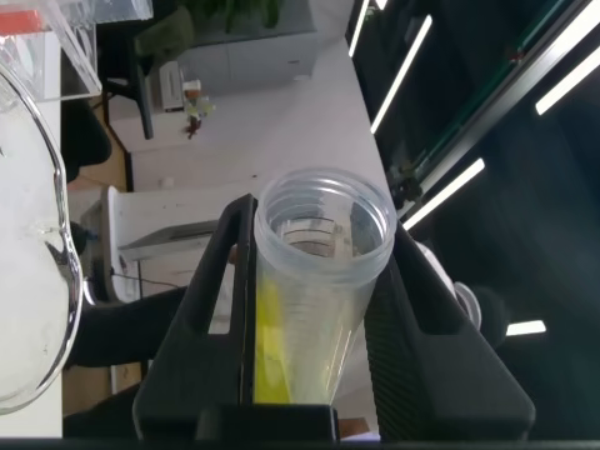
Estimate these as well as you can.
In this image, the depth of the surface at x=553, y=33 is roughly 2799 mm.
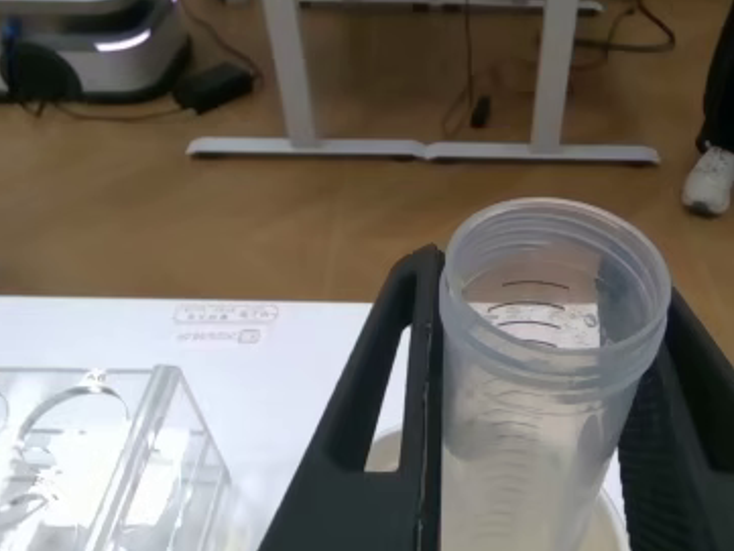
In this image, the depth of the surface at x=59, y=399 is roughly 220 mm.
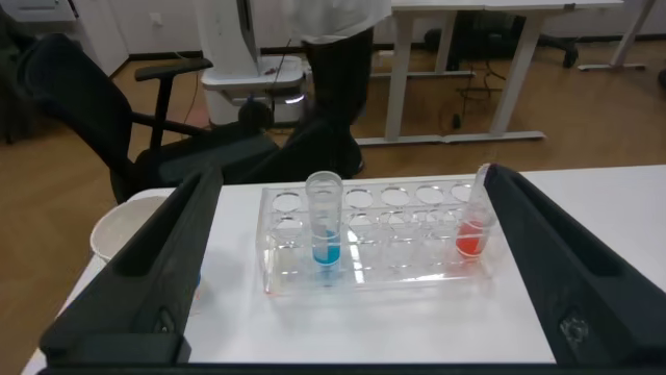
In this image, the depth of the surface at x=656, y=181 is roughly 461 mm.
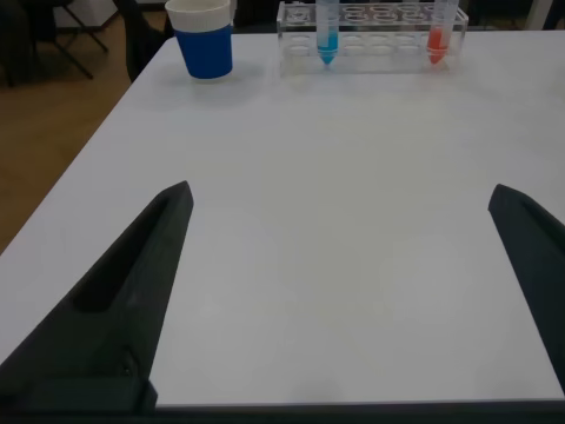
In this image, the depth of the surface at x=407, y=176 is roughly 348 mm.
